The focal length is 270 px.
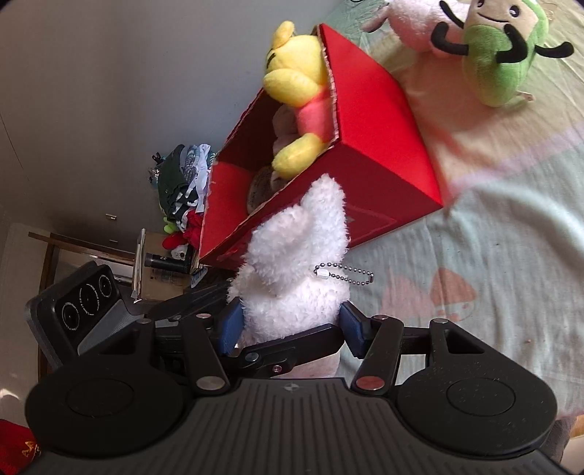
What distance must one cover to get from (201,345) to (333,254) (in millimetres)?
93

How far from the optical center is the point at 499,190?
168 millimetres

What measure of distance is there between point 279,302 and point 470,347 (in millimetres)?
95

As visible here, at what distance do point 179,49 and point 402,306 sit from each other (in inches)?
32.45

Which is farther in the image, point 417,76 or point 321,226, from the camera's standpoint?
point 417,76

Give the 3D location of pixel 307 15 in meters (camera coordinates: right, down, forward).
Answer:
(0.038, -0.558, 0.517)

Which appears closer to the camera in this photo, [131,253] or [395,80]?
[395,80]

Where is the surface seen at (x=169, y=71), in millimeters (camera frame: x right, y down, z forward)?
(-383, -510, 665)

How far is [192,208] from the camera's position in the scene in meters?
0.883

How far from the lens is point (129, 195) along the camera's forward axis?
1370 mm

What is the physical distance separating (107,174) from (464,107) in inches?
58.73

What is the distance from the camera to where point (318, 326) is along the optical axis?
0.136 metres

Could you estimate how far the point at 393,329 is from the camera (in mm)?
85

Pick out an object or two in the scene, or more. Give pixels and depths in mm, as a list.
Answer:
- pale pink plush (412, 19): 199 mm
- bunny (292, 256): 138 mm
- box (384, 147): 180 mm

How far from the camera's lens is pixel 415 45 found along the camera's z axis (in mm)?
229

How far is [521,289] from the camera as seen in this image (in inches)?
5.51

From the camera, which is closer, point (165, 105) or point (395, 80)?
point (395, 80)

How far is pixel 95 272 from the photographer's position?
163 mm
